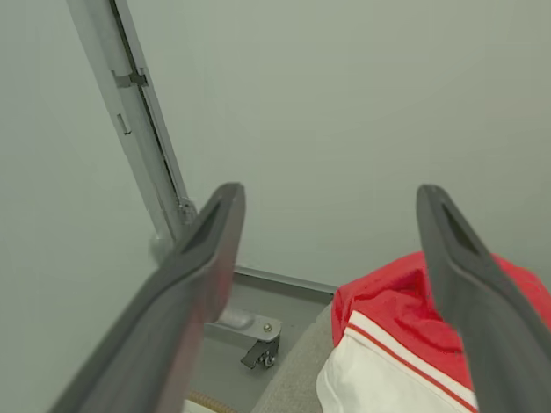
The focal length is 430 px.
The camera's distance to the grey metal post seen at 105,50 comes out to 25 inches.
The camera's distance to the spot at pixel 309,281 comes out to 34 inches.
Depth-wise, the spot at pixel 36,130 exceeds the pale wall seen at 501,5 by 5 inches.
